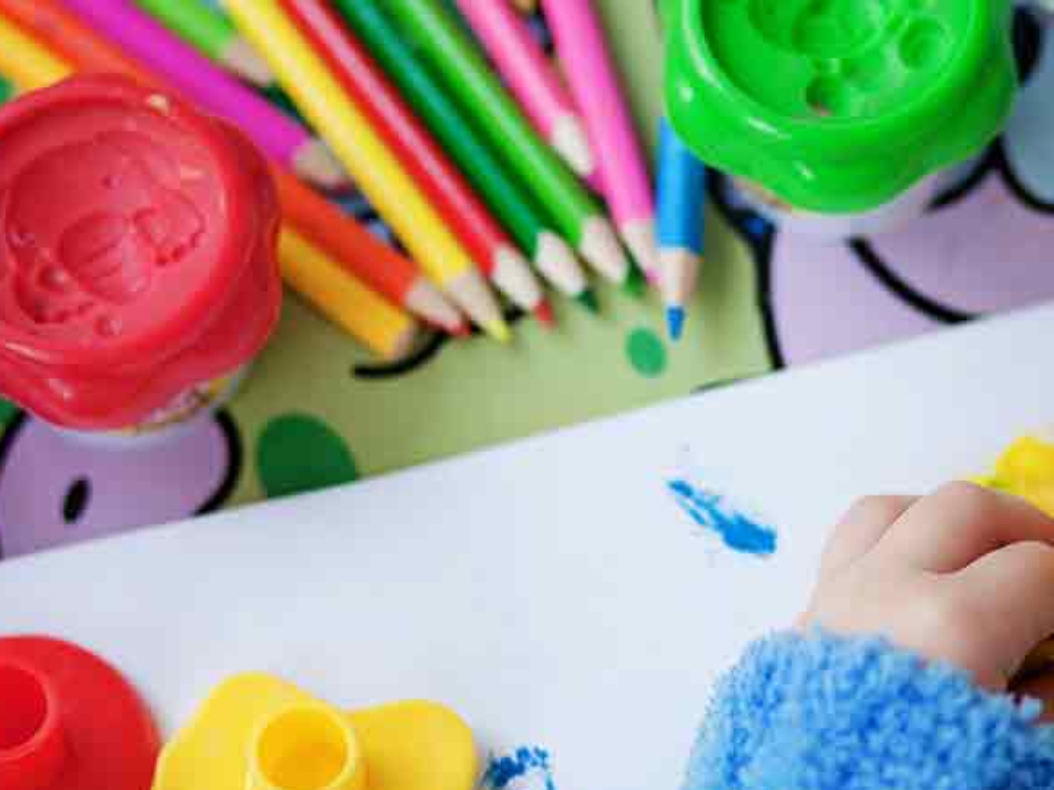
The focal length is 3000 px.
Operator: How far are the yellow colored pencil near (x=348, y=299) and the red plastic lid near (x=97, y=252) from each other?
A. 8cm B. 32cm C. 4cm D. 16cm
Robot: C.
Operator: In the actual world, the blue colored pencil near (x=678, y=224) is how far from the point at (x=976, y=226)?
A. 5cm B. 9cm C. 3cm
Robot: A.
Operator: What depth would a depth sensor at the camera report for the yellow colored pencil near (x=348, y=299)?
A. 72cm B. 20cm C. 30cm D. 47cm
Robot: D.
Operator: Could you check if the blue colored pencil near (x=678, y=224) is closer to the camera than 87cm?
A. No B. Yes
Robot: B.
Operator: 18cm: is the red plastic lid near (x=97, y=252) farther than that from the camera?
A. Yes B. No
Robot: A.
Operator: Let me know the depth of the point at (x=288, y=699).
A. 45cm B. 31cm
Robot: A.
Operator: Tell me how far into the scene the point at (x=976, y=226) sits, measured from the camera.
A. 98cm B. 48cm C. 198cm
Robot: B.
